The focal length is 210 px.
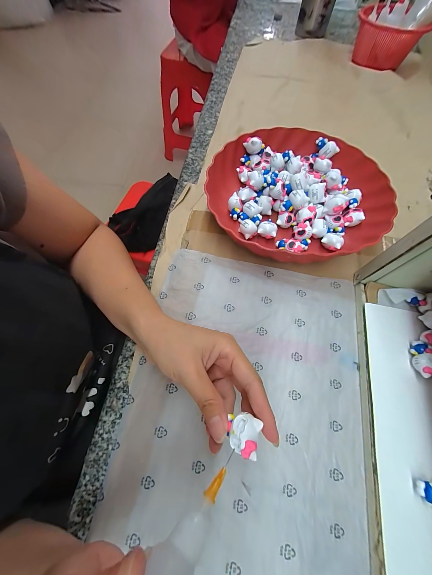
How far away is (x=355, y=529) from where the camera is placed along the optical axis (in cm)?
18.1

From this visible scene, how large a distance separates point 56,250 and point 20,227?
5.1cm

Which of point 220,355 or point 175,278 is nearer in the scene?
point 220,355

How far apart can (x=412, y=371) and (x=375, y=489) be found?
11.4 cm

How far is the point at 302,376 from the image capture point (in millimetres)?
226

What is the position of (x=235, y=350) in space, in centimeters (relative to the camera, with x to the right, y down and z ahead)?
(1.6, 5.1, 17.2)

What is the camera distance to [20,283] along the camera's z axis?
0.168m

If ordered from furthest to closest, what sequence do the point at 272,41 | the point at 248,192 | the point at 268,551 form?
the point at 272,41 → the point at 248,192 → the point at 268,551

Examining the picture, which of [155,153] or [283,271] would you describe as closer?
[283,271]

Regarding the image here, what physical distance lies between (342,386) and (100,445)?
0.830 ft

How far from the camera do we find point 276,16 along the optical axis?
66.7 cm

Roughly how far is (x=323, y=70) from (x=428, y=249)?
1.700 ft

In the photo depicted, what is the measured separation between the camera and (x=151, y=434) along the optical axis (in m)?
0.202

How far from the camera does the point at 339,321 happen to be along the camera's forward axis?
24.9 cm

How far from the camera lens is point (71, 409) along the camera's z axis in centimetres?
22.1

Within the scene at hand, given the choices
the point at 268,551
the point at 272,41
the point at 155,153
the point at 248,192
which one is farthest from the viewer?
the point at 155,153

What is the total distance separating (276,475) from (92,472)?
0.563 feet

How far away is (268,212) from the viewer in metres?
0.305

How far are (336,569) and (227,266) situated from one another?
0.288m

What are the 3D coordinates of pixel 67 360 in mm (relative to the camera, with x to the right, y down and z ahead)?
(-144, 70, 205)

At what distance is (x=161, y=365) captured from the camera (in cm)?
17.1

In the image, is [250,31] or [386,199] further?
[250,31]

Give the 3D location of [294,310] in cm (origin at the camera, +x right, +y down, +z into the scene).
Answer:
(9.3, 2.7, 25.2)
